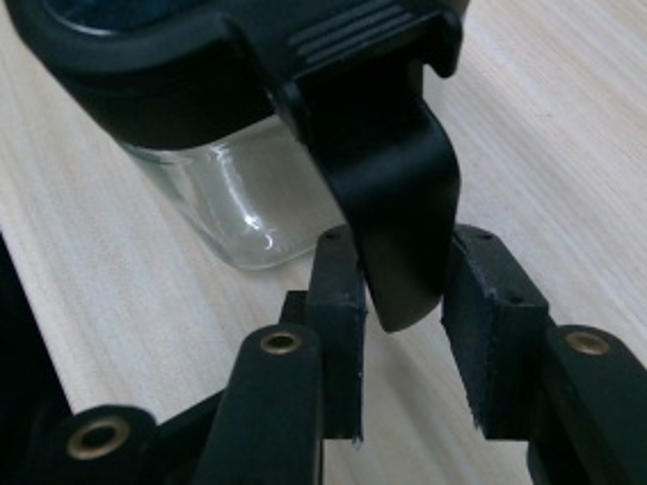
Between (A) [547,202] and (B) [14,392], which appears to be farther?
(B) [14,392]

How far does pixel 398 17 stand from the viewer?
0.180ft

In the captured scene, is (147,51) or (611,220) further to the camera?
(611,220)

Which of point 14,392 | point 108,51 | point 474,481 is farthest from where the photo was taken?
point 14,392

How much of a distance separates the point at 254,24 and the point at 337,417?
0.058 m

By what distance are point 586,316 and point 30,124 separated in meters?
0.183

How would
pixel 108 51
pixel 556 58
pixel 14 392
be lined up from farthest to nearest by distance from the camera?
pixel 14 392 → pixel 556 58 → pixel 108 51

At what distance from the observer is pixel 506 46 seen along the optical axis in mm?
165

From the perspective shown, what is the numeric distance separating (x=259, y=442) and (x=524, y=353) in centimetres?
4.2

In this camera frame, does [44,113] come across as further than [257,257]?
Yes

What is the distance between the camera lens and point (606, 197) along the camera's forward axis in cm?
14.2

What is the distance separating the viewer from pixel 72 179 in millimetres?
161

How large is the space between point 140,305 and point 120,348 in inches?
0.50

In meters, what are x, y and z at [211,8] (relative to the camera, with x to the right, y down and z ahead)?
(-0.015, -0.031, 0.067)

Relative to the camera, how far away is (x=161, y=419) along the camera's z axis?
13.2cm

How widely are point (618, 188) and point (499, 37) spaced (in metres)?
0.066

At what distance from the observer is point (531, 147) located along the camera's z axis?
0.492 feet

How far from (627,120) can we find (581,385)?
12.6 cm

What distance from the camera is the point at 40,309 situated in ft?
0.479

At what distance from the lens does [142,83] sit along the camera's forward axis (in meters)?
0.067

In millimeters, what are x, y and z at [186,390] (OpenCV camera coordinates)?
(-36, 39, 134)

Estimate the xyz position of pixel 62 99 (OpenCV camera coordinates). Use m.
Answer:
(-0.088, -0.049, 0.173)

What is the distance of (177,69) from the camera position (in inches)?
2.64
